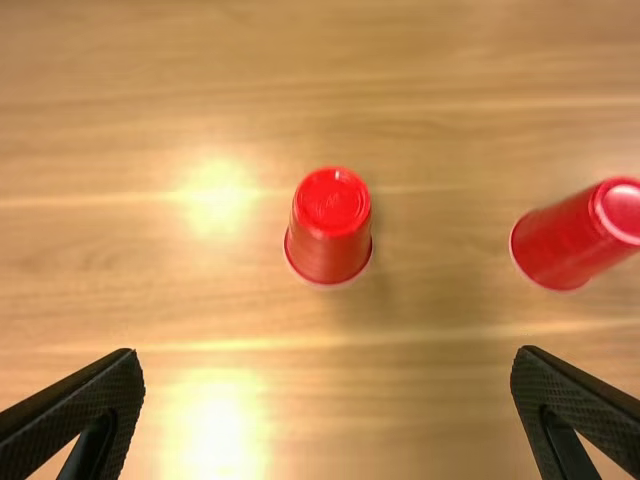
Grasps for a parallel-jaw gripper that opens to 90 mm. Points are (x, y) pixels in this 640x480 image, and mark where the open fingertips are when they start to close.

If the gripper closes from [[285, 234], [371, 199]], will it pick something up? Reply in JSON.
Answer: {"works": true}

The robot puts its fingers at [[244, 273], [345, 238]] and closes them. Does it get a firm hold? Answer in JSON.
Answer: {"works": false, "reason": "finger_hits_object"}

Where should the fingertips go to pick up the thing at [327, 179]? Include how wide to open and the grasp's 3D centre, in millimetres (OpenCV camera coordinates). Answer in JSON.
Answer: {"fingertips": [[280, 219], [378, 232]], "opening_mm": 85, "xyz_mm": [5, -10, 338]}

